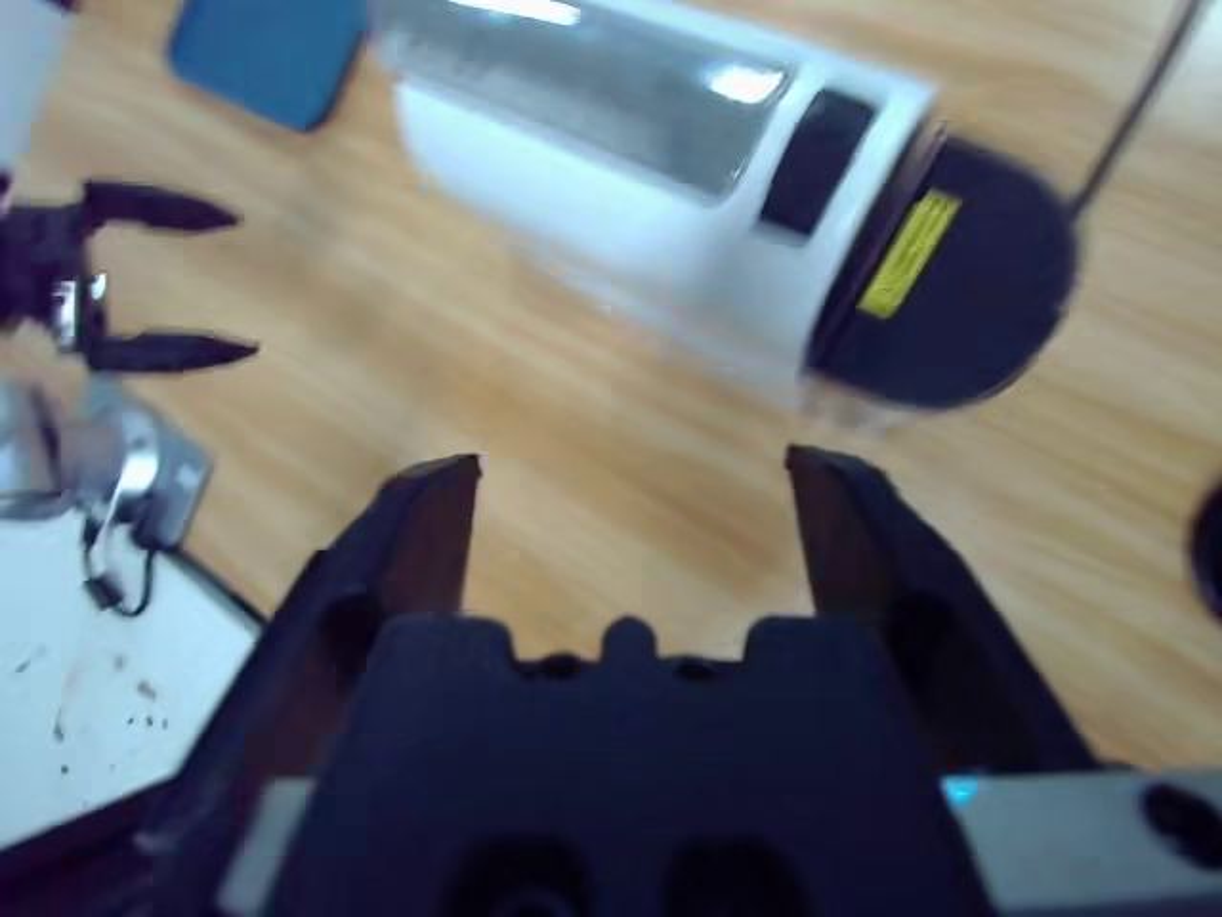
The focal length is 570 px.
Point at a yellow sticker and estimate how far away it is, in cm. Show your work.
Position in the image: (927, 224)
Edges: (873, 314), (944, 192)
Apparent span = √((944 − 873)² + (314 − 192)²) = 141 px
Physical span ≈ 5.2 cm
Distance from the camera = focal length × physical span ÷ apparent span = 570 × 5.2 ÷ 141 = 21.0 cm
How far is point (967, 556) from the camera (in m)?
0.359
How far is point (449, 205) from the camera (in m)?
0.462
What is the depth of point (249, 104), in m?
0.512
